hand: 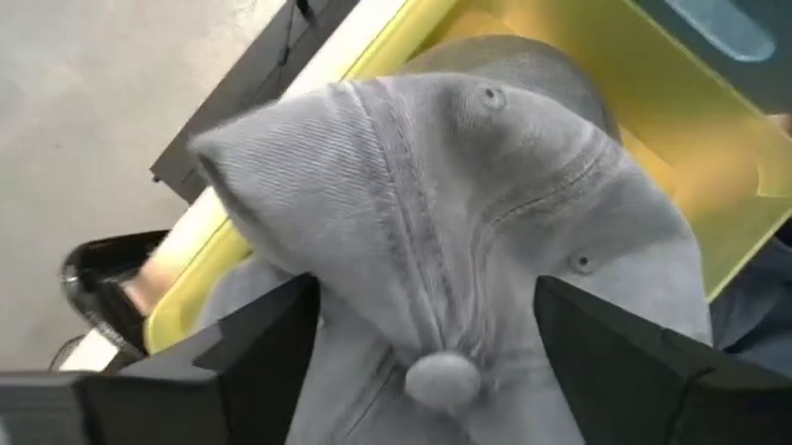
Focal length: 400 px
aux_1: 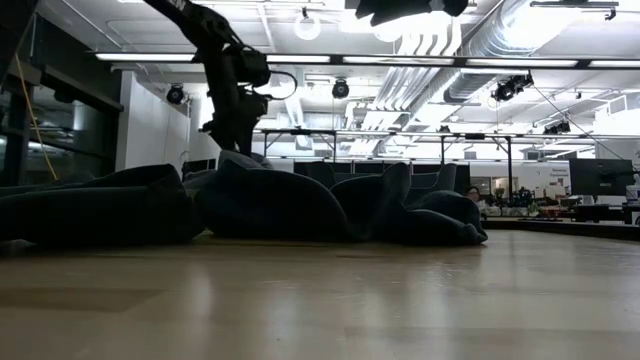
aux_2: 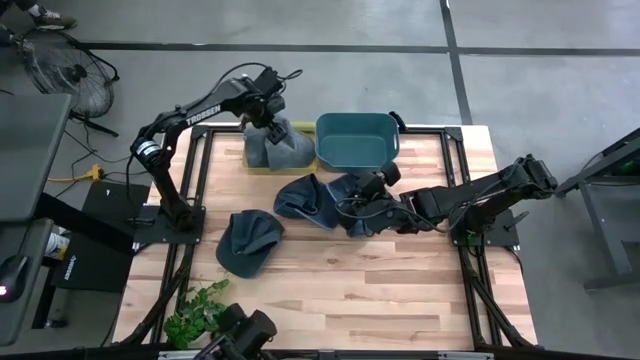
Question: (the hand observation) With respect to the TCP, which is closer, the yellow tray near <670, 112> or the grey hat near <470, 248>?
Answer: grey hat

